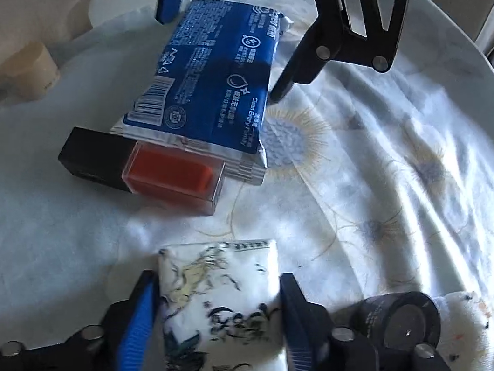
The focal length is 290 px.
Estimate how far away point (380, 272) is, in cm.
14.6
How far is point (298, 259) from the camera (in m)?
0.148
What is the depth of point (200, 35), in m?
0.164
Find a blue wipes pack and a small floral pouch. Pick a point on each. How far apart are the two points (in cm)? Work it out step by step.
Blue wipes pack: at (203, 103), depth: about 14.9 cm
Small floral pouch: at (224, 345), depth: about 10.1 cm
Gap across the image: about 11.2 cm
Depth gap = 14.9 - 10.1 = 4.8 cm
Total distance = sqrt(gap across the image^2 + depth gap^2) = sqrt(11.2^2 + 4.8^2) = 12.2 cm
